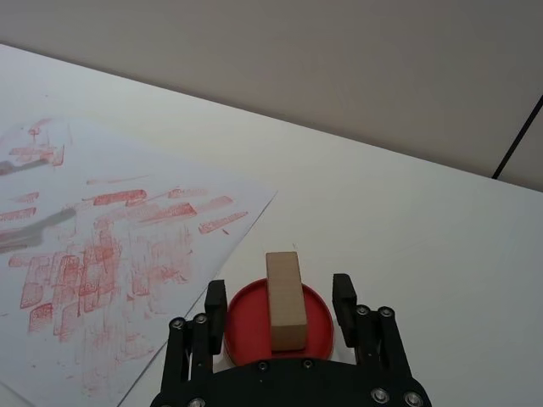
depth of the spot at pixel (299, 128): 362 millimetres
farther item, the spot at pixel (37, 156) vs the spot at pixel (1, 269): the spot at pixel (37, 156)
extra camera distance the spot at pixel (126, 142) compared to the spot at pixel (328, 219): 61 millimetres
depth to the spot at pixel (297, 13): 332 millimetres
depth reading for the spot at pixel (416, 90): 332 millimetres
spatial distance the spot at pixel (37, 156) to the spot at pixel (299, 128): 255 millimetres
